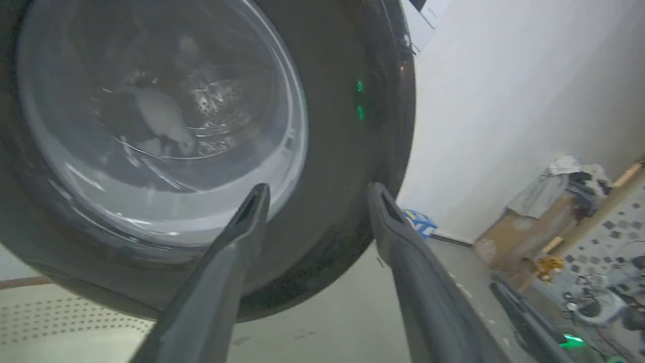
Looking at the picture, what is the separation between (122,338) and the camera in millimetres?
442

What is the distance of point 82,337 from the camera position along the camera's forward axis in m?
0.41

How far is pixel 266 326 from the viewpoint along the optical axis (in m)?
0.68

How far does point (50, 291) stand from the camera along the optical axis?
0.36 m

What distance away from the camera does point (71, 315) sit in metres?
0.40

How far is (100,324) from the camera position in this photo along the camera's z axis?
16.90 inches
